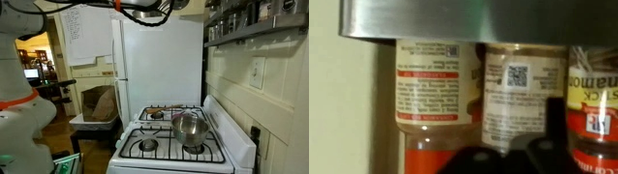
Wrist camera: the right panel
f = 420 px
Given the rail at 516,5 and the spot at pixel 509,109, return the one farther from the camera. the spot at pixel 509,109
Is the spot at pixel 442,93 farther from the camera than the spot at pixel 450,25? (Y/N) Y
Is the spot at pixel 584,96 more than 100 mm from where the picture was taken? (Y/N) Y
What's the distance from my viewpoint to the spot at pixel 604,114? 187 mm
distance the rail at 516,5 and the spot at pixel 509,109 58 mm
